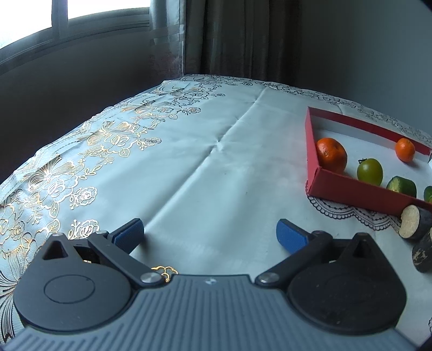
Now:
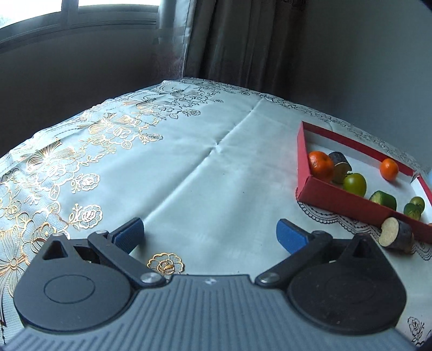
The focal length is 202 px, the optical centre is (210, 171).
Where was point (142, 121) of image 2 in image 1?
[140, 126]
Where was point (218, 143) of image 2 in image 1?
[219, 140]
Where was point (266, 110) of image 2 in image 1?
[270, 99]
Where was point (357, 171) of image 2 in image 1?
[372, 155]
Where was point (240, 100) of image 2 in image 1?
[243, 92]
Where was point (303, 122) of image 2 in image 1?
[310, 108]
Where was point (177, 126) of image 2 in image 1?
[176, 127]
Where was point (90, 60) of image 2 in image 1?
[88, 70]
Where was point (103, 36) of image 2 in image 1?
[98, 45]
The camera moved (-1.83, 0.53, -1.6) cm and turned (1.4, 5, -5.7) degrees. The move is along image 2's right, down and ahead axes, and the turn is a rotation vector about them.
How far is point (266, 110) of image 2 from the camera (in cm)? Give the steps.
Same point in image 1: (270, 99)
Lens distortion: too large to triangulate
Estimated depth: about 43.7 cm
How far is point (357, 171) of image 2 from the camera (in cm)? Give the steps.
Same point in image 1: (372, 155)
Lens distortion: too large to triangulate
Estimated depth: about 28.0 cm
